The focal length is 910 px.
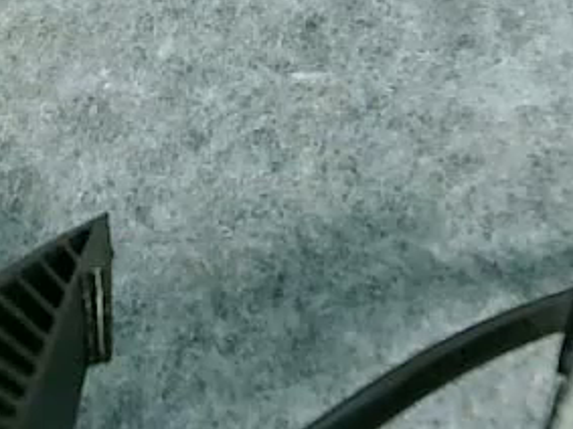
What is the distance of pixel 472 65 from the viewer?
160 millimetres

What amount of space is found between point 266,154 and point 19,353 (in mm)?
70

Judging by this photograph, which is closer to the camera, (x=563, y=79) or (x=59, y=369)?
(x=59, y=369)

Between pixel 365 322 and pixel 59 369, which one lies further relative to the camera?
pixel 365 322

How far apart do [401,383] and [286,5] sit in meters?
0.069

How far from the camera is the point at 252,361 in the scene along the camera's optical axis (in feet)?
0.503

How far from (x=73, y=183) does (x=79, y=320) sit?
2.03 inches

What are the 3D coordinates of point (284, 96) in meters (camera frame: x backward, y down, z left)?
(-0.161, -0.021, 0.000)

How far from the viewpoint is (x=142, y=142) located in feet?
0.532

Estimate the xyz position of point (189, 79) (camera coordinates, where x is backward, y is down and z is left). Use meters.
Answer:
(-0.164, -0.024, 0.017)

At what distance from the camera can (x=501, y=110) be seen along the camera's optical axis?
15.8 centimetres

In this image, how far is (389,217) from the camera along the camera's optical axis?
15.6 cm

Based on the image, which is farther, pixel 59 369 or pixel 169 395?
pixel 169 395

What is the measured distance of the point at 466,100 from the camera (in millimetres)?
158

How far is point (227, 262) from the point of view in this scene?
0.514 ft

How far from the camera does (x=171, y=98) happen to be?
0.163m

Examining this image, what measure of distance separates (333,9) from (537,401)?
0.072 metres

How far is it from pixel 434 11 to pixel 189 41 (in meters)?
0.043

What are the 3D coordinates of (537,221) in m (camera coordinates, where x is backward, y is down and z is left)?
(-0.154, 0.001, -0.039)

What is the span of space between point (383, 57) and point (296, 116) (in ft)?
0.060

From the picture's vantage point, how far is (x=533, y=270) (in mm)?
153
